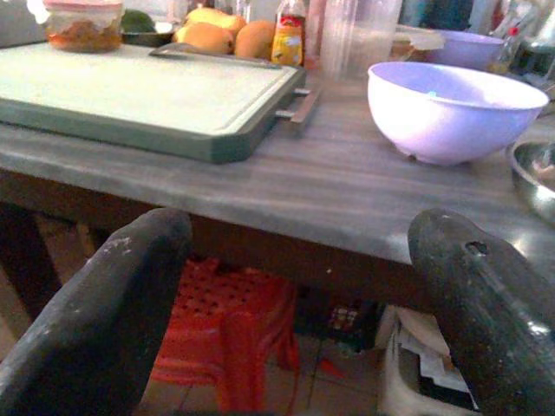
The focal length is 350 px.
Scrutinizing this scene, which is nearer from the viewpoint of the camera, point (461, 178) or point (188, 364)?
point (461, 178)

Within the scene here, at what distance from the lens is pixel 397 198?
0.852 ft

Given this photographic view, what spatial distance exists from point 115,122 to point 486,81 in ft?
1.093

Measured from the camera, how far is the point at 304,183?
26.5 centimetres

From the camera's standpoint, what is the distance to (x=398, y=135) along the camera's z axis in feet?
0.988

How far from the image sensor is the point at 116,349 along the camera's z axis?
60 millimetres

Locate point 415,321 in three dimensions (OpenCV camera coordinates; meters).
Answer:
(0.257, 0.226, 0.692)

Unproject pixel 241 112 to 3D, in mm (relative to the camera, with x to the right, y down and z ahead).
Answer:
(-40, -87, 322)

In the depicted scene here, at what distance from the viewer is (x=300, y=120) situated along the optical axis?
12.92 inches

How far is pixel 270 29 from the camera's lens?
55.8 cm

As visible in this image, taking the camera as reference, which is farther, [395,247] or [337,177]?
[337,177]

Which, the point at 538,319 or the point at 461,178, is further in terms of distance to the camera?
the point at 461,178

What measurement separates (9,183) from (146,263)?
0.298m

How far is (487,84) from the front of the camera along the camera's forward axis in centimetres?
33.0

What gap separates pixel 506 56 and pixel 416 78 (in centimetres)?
44.2

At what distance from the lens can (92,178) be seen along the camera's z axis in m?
0.255

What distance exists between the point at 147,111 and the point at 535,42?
678mm

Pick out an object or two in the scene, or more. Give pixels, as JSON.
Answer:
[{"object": "tall clear tumbler", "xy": [358, 37]}]
